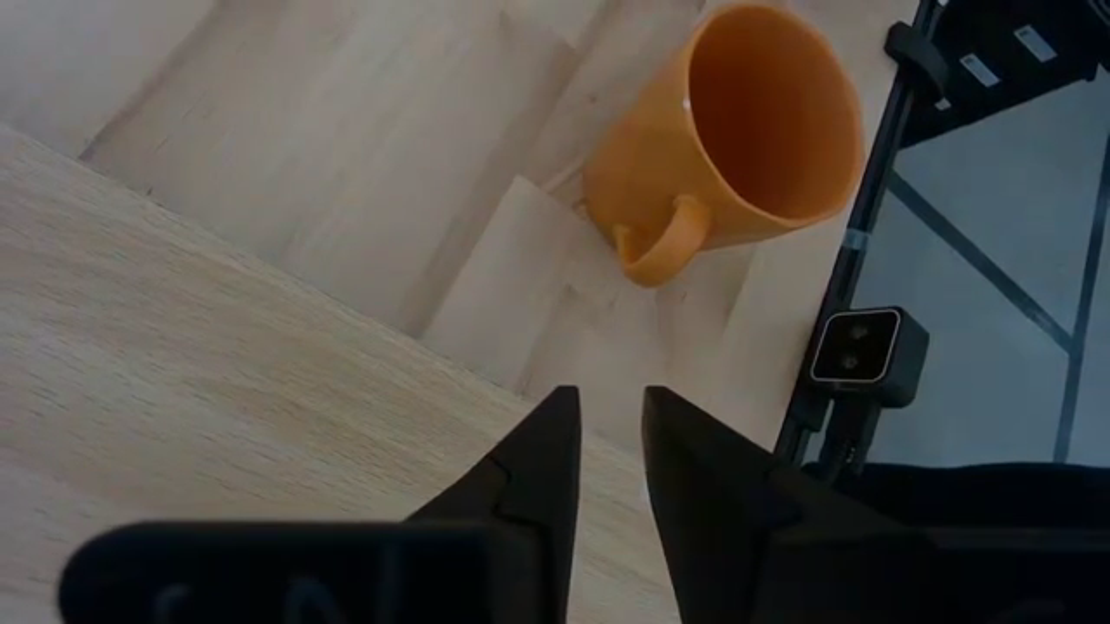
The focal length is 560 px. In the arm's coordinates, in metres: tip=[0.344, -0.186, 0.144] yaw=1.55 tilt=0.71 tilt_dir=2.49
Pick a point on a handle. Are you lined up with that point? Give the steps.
Handle: pixel (652, 266)
Going straight down, the gripper lands at: (455, 424)
Gap right in the picture ≈ 0.063 m
Gap up in the picture ≈ 0.058 m
Picture right, in the arm's axes = (cos(yaw), sin(yaw)) = (cos(1.55), sin(1.55)) = (0.021, 1.000)
Picture up, in the arm's axes = (-sin(yaw), cos(yaw)) = (-1.000, 0.021)
Move = gap right * picture right + gap up * picture up = 0.063 * (0.021, 1.000) + 0.058 * (-1.000, 0.021) = (-0.057, 0.064) m
Goal = tip + move = (0.344, -0.186) + (-0.057, 0.064) = (0.287, -0.122) m
Length of the move = sqrt((-0.057)^2 + 0.064^2) = 0.086 m
Lined up (within 0.02 m)? 0.086 >= 0.02, so no
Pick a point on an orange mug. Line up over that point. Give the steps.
Orange mug: pixel (760, 172)
Going straight down, the gripper lands at: (455, 424)
Gap right in the picture ≈ 0.135 m
Gap up in the picture ≈ 0.117 m
Picture right, in the arm's axes = (cos(yaw), sin(yaw)) = (cos(1.55), sin(1.55)) = (0.021, 1.000)
Picture up, in the arm's axes = (-sin(yaw), cos(yaw)) = (-1.000, 0.021)
Move = gap right * picture right + gap up * picture up = 0.135 * (0.021, 1.000) + 0.117 * (-1.000, 0.021) = (-0.114, 0.137) m
Goal = tip + move = (0.344, -0.186) + (-0.114, 0.137) = (0.230, -0.049) m
Length of the move = sqrt((-0.114)^2 + 0.137^2) = 0.178 m
Lined up to begin with (within 0.02 m)? 0.178 >= 0.02, so no
